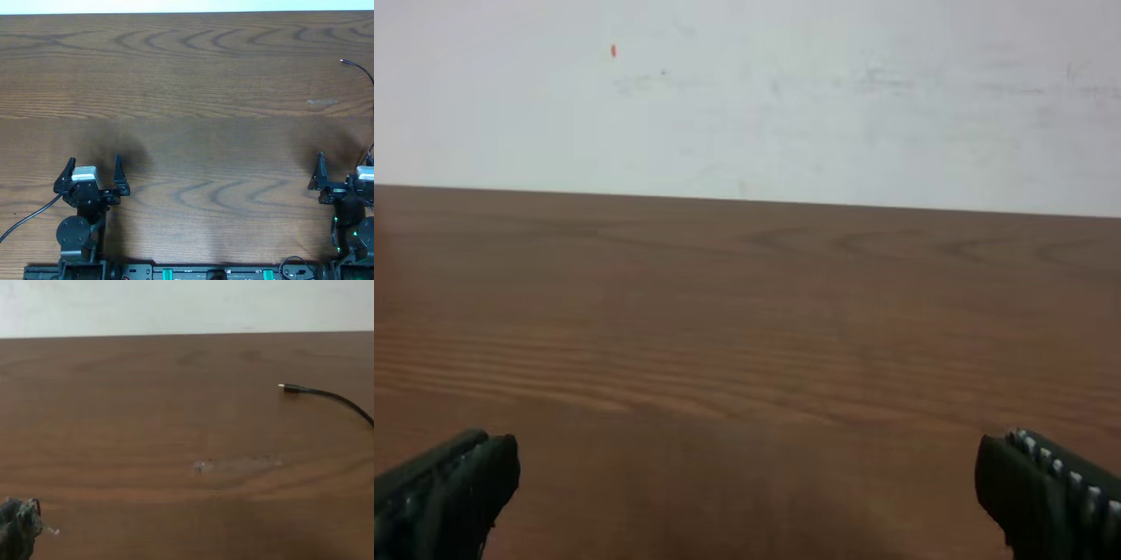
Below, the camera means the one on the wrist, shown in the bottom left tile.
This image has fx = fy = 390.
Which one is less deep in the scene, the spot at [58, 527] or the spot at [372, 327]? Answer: The spot at [58, 527].
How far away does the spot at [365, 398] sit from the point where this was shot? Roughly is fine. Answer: Close to 45 centimetres.
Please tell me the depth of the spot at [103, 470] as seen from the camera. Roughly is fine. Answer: About 37 centimetres.
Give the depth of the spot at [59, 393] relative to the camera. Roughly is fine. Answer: Approximately 48 centimetres.
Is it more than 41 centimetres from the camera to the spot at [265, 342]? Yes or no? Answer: yes
